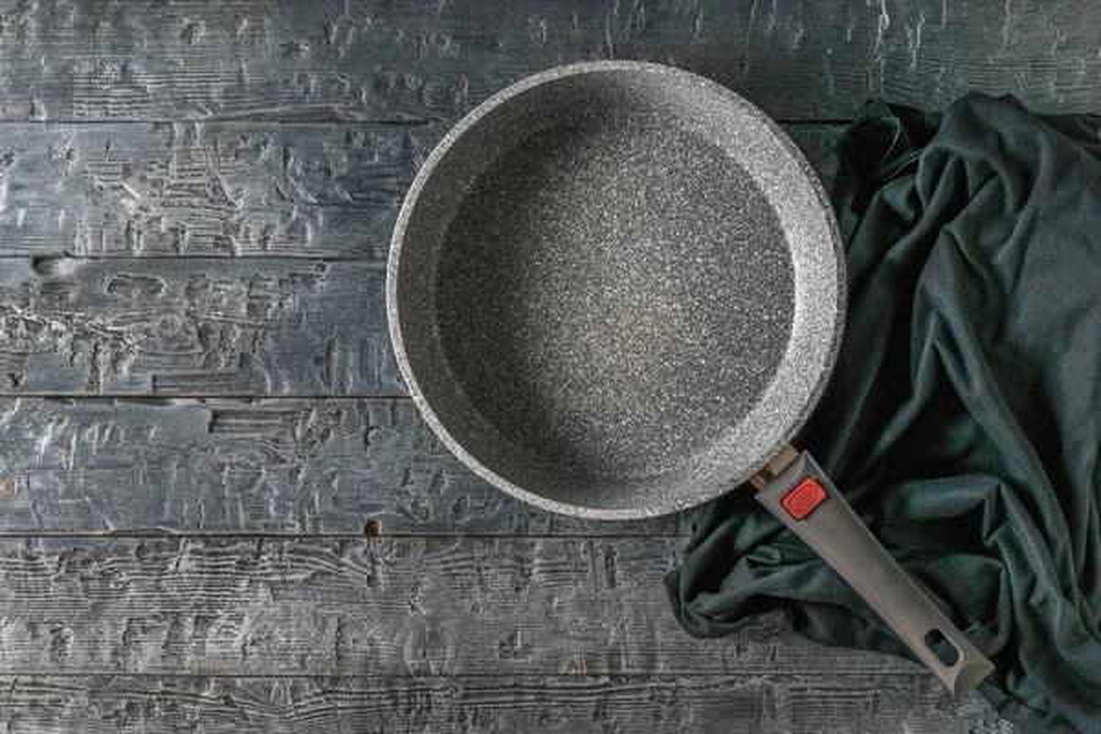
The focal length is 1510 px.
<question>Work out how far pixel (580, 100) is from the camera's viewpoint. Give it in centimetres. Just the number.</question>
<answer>93.4</answer>
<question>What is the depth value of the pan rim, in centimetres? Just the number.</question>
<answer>86.7</answer>
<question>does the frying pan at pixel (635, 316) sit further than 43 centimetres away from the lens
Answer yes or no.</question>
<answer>yes</answer>
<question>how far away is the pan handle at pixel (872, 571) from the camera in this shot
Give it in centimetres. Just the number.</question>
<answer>83.8</answer>
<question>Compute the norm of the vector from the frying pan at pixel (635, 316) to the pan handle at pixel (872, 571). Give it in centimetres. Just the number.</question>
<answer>21.5</answer>
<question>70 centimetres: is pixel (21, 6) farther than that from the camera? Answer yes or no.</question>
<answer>yes</answer>
